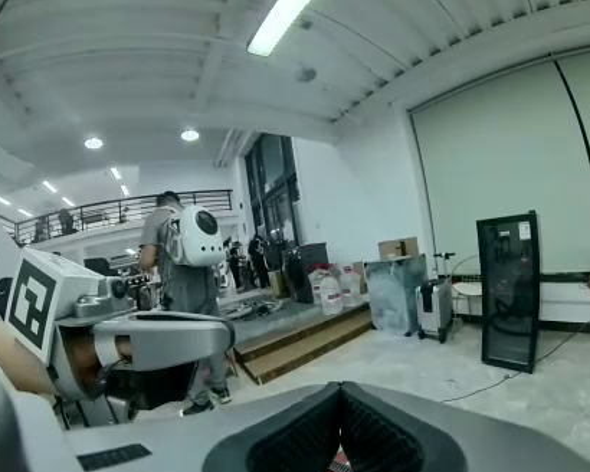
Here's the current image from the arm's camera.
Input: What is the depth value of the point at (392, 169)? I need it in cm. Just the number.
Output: 250
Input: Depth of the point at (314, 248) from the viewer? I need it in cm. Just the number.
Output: 319
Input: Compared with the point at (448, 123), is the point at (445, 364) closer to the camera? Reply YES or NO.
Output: YES.
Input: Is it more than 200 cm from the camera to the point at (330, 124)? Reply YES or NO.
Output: YES.
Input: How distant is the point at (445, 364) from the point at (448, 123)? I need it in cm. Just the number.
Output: 254
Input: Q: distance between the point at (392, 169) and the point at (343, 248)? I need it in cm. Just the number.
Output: 142
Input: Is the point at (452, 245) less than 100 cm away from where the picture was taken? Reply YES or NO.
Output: NO.
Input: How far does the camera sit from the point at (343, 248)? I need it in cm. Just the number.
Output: 336
